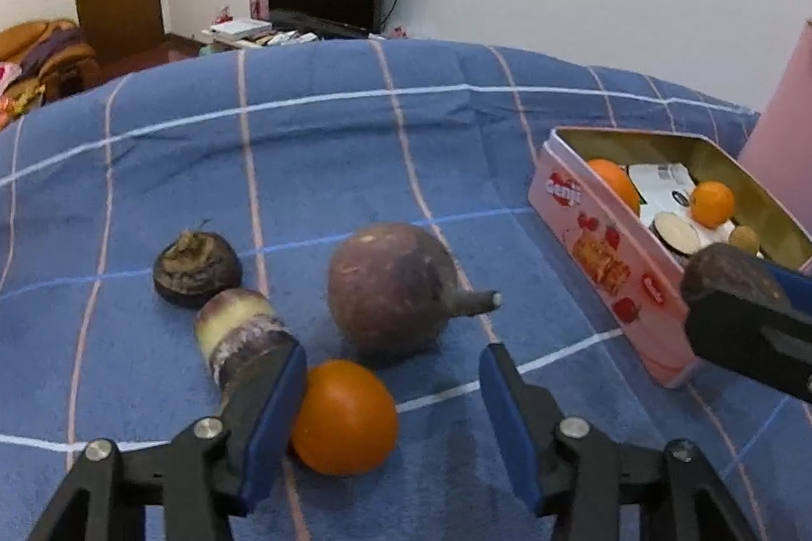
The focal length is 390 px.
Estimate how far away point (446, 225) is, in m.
0.207
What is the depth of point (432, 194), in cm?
22.2
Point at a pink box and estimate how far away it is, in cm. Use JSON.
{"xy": [629, 267], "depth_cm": 15.8}
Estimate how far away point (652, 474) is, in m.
0.061
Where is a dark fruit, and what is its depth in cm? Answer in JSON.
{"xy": [395, 294], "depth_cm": 12.4}
